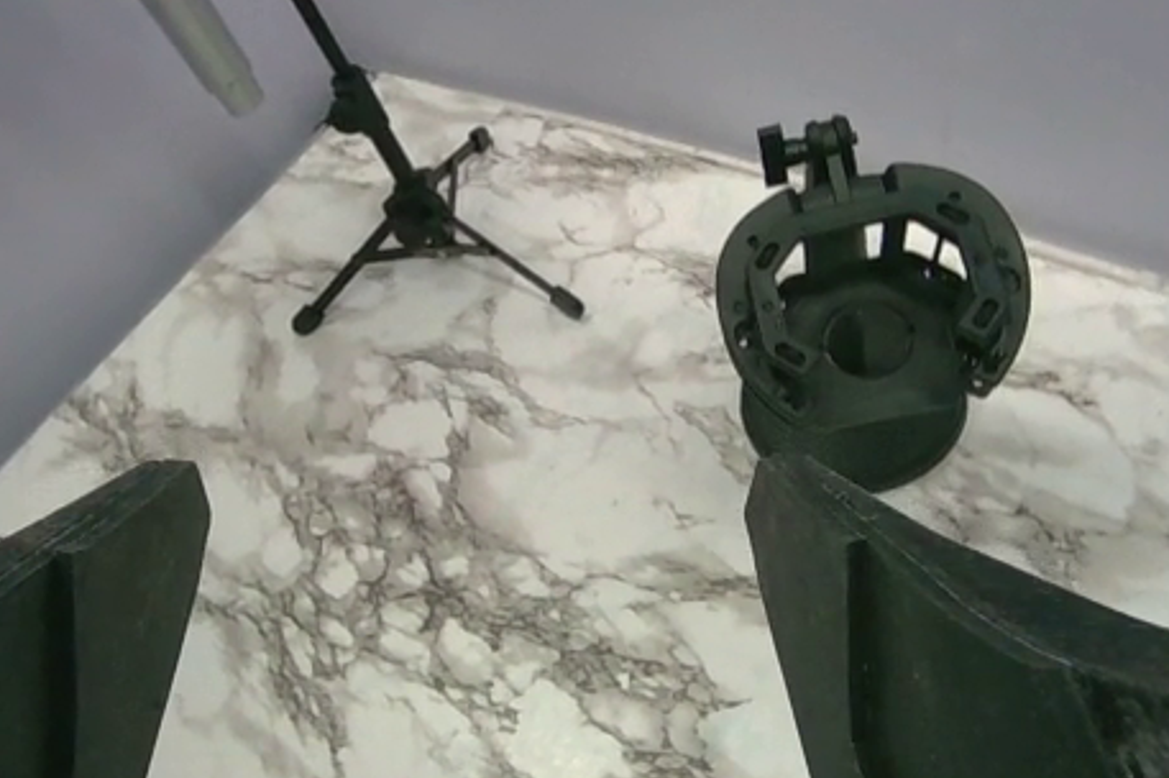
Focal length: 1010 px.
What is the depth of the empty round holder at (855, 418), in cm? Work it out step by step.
Physical size ≈ 10.5 cm
Edges: (720, 261), (1016, 353)
Size in the image = sqrt((1016 - 720)^2 + (353 - 261)^2) = 310 px
Depth = focal length * physical size / size in the image = 1010 * 10.5 / 310 = 34.2 cm
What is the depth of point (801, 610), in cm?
12.7
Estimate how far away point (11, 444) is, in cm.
72.8
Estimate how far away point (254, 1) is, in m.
0.783
